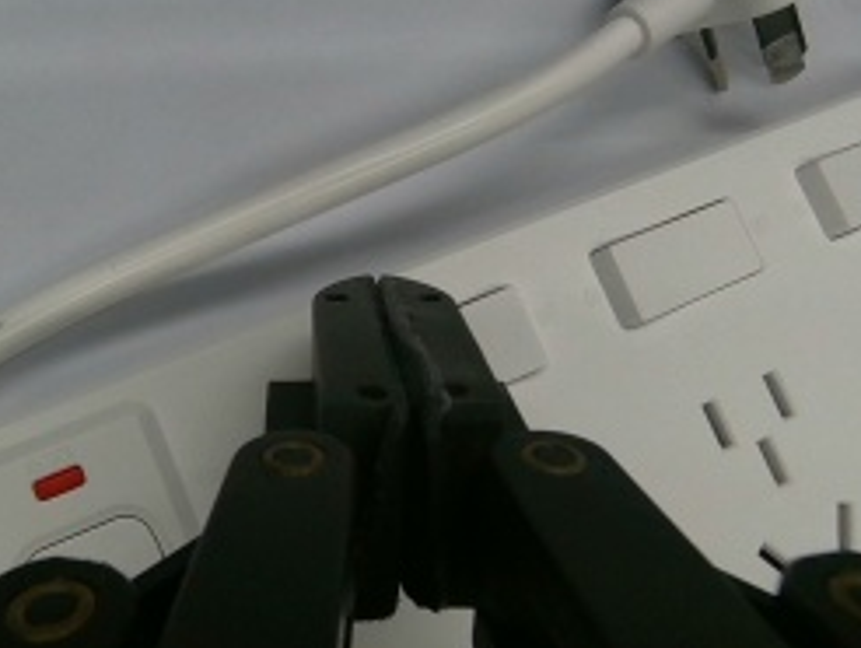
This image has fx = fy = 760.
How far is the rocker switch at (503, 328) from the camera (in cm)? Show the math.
Physical size ≈ 1.4 cm
Opposite edges: (484, 290), (527, 375)
Size in the image = √((527 - 484)² + (375 - 290)²) = 95 px
Depth = focal length · physical size / size in the image = 760 · 1.4 / 95 = 11.2 cm
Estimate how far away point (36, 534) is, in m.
0.099
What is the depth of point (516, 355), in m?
0.116
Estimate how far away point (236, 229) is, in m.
0.121
